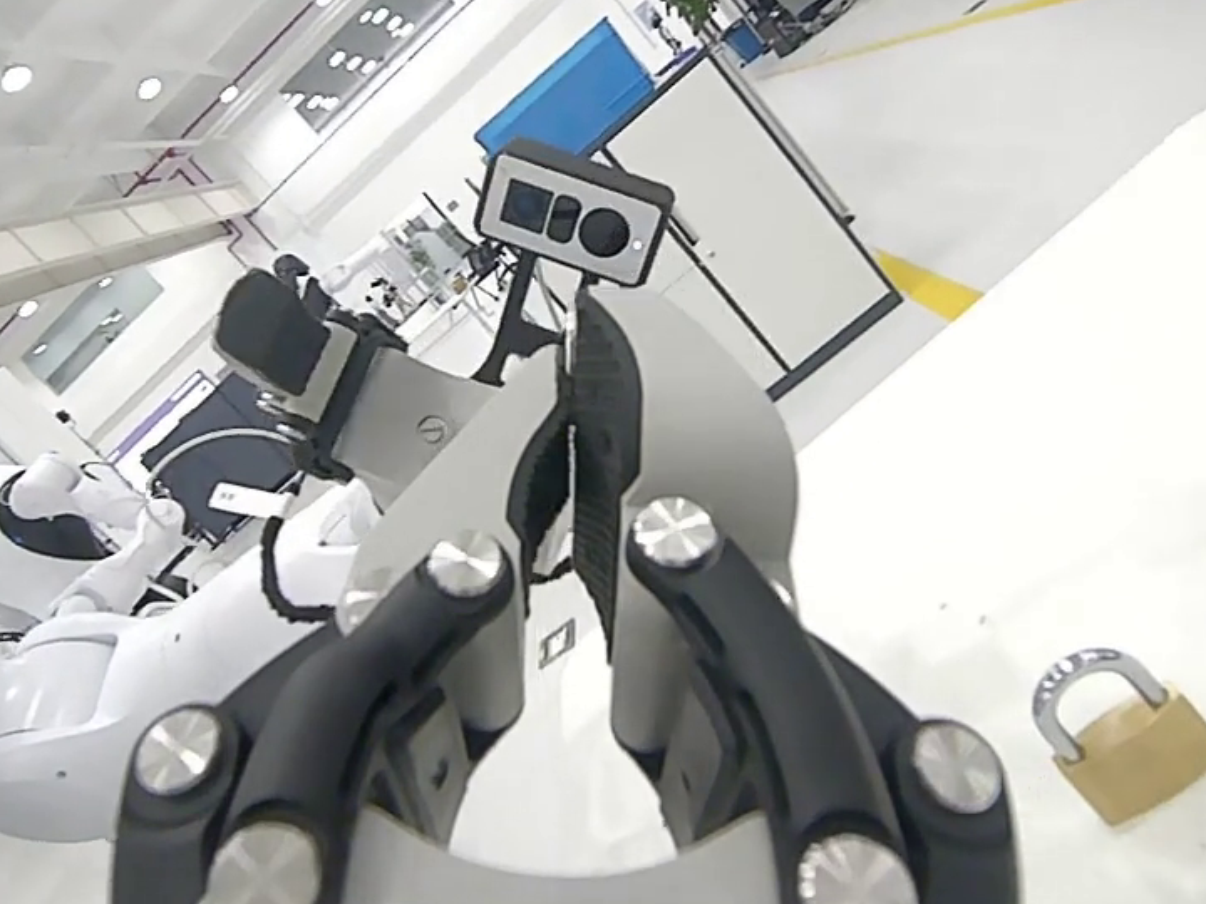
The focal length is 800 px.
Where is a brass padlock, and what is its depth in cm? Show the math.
Pixel: (1149, 750)
Opposite edges: (1064, 774), (1167, 688)
Span in the image = sqrt((1167 - 1064)^2 + (774 - 688)^2) = 134 px
Real span ≈ 4.1 cm
Distance from the camera = focal length * real span / span in the image = 800 * 4.1 / 134 = 24.5 cm
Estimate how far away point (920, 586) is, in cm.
39.1
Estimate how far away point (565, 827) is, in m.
0.45
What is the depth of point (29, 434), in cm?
473.9
